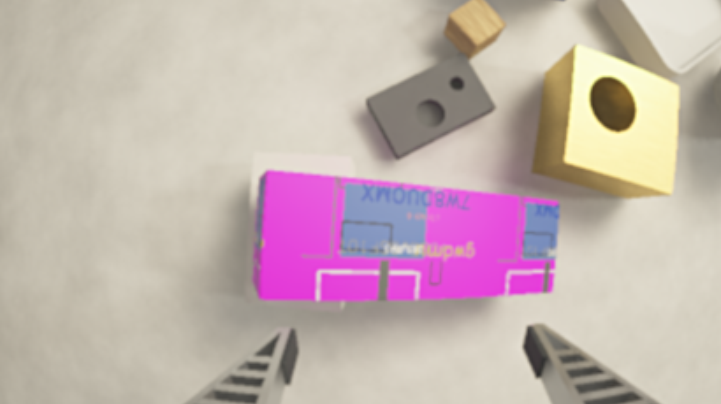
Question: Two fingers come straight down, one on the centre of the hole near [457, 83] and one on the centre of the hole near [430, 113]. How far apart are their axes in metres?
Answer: 0.028

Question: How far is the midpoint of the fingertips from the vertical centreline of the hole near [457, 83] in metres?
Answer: 0.134

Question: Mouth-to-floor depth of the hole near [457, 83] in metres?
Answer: 0.008

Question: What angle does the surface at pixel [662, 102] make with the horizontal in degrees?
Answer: 0

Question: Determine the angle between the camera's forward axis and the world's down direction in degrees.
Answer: 4

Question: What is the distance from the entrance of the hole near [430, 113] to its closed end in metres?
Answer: 0.007

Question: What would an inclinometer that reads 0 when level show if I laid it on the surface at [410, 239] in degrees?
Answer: 22

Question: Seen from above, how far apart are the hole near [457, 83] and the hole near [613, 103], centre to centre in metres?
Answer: 0.095

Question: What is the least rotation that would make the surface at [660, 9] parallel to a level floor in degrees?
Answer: 0

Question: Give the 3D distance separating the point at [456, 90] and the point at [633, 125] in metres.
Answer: 0.121

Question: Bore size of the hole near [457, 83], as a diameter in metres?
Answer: 0.010

